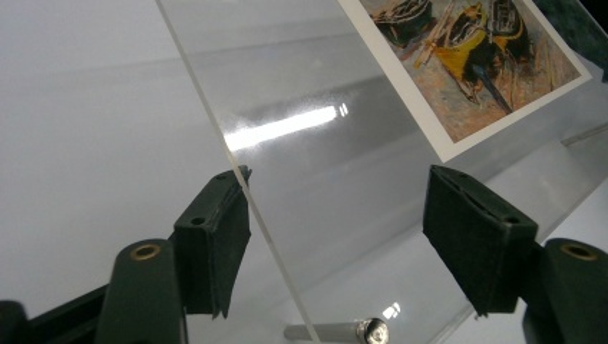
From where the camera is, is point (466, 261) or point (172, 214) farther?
point (172, 214)

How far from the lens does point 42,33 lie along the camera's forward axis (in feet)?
0.684

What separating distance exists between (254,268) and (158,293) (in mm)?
101

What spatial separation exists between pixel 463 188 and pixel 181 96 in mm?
182

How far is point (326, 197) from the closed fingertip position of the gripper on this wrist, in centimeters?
7.4

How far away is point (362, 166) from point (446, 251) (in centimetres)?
11.9

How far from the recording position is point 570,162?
0.274 m

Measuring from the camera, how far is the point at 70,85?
18.9 cm

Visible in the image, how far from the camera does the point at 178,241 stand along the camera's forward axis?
0.222 ft

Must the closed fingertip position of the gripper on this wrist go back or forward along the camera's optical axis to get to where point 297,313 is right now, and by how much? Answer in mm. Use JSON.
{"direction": "forward", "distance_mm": 31}

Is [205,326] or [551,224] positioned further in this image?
[551,224]

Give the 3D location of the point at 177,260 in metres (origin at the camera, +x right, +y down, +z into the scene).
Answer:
(-0.028, 0.020, 0.068)

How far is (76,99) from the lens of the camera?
7.25 inches

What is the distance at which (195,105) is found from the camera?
205 millimetres

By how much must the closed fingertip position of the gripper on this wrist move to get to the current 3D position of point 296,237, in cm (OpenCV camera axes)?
(-1.4, 2.9, 5.4)

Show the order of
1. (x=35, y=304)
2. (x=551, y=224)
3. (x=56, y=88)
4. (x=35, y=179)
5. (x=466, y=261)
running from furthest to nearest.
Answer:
(x=551, y=224)
(x=56, y=88)
(x=35, y=179)
(x=35, y=304)
(x=466, y=261)

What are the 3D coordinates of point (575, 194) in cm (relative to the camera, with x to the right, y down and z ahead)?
(22.0, 1.8, 24.8)

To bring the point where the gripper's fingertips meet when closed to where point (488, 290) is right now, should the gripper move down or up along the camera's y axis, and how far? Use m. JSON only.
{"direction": "down", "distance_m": 0.021}

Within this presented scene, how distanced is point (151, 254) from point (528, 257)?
3.22 inches

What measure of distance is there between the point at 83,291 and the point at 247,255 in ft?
0.226

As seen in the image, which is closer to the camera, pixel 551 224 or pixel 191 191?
pixel 191 191

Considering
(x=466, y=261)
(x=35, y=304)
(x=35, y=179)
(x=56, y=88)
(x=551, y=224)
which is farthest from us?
(x=551, y=224)

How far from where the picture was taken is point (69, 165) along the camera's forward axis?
0.159 metres

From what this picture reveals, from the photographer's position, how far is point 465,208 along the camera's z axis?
81 millimetres

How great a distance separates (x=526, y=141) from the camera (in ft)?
0.903

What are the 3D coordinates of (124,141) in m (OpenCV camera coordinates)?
(-0.101, -0.017, 0.175)
